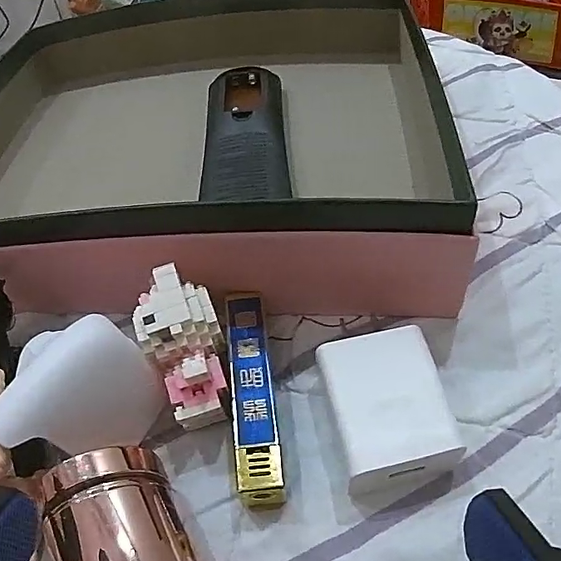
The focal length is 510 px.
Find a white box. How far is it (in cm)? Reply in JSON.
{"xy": [383, 384], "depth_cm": 16.5}
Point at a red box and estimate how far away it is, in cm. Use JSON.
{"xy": [531, 31], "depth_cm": 77.2}
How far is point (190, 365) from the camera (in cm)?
16.6
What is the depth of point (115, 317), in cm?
22.3
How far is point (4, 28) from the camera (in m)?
1.035
